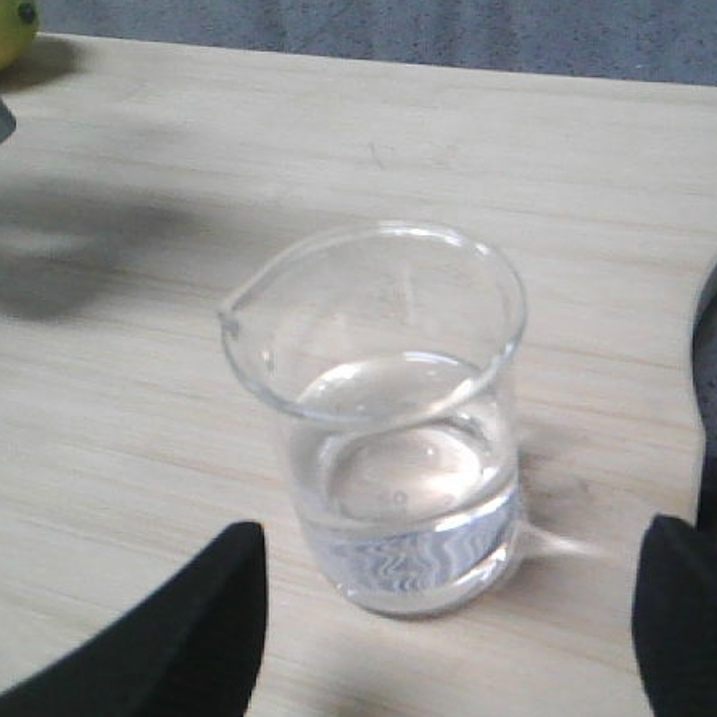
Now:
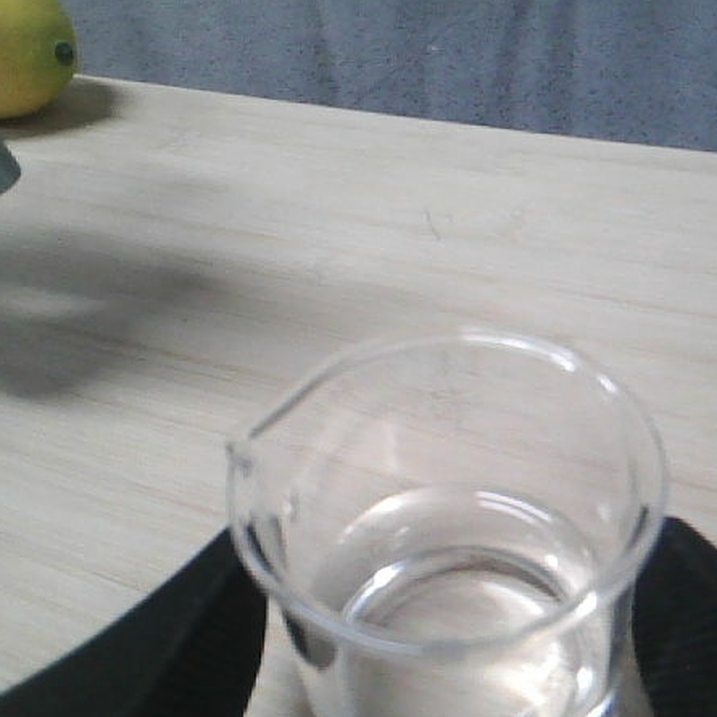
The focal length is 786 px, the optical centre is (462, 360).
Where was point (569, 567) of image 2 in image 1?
[488, 414]
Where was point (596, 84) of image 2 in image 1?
[527, 19]
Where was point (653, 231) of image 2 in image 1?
[569, 153]
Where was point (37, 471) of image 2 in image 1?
[55, 376]
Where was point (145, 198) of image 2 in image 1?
[116, 146]
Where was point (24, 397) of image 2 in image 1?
[34, 319]
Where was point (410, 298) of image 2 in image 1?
[359, 221]
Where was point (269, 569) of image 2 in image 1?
moved
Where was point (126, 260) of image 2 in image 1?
[106, 201]
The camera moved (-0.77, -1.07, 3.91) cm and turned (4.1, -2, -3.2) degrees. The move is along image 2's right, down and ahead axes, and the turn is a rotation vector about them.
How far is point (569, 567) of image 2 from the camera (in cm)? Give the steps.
In image 1: (488, 414)
Lens distortion: small
Corrected for the turn = (488, 414) rotated by (-4.1, 2, 3.2) degrees = (511, 473)
Parallax in y = 473 − 567 = -94 px
Pixels from centre = 473 − 360 = 113 px
Depth = (focal length × move down − pixels from centre × move ahead) ÷ parallax = (786 × (-1.07) − 113 × 3.91) ÷ (-94) = (-841.02 − 441.83) ÷ (-94) = -1282.85 ÷ (-94) = 13.6 cm
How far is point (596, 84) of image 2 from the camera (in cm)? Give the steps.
In image 1: (527, 19)
Lens distortion: small
Corrected for the turn = (527, 19) rotated by (-4.1, 2, 3.2) degrees = (570, 88)
Parallax in x = 570 − 596 = -26 px
Pixels from centre = 570 − 462 = 108 px
Depth = (focal length × move right − pixels from centre × move ahead) ÷ parallax = (786 × (-0.77) − 108 × 3.91) ÷ (-26) = (-605.22 − 422.28) ÷ (-26) = -1027.5 ÷ (-26) = 39.5 cm
